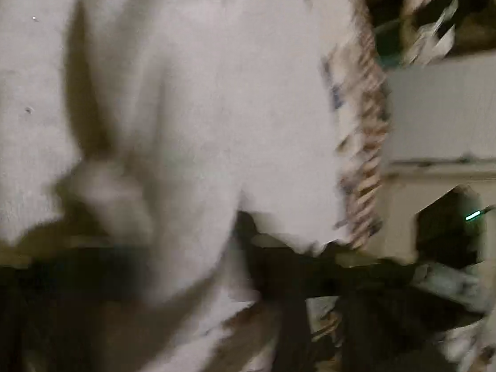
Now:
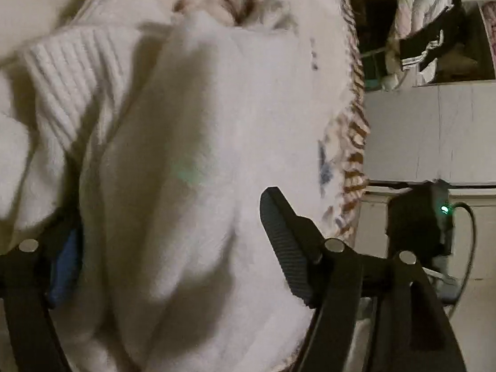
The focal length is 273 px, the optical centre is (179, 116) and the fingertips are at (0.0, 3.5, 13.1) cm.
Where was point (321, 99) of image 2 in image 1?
[321, 25]
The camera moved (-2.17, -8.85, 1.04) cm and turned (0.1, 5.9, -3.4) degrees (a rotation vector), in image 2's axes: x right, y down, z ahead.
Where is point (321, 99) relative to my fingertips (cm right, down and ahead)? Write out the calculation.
In image 1: (321, 25)
Lens distortion: too large to triangulate
Depth ≈ 30.3 cm
Right of the camera ≈ 17.5 cm
Down from the camera ≈ -2.1 cm
From the fingertips = (right, down, depth) - fingertips = (17.5, -2.1, 30.3) - (0.0, 3.5, 13.1) = (17.5, -5.6, 17.2) cm
Would the fingertips close on that exact spot? no
